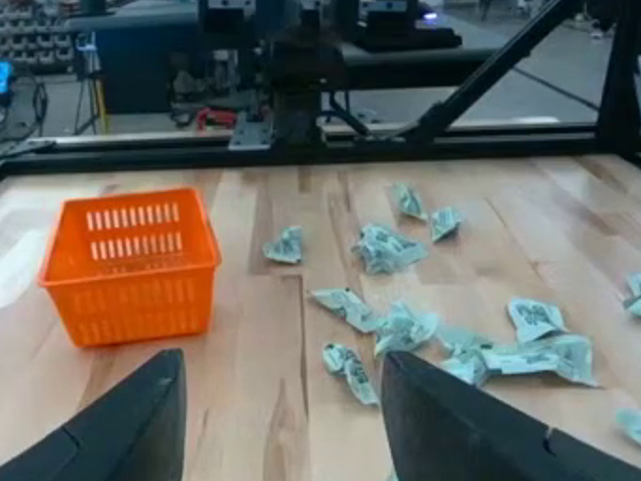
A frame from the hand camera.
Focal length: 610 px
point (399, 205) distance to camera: 43.9 centimetres
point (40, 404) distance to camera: 27.0 centimetres
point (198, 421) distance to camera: 26.4 centimetres
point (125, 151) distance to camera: 56.2 centimetres
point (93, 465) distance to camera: 6.1 centimetres
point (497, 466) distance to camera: 7.1 centimetres
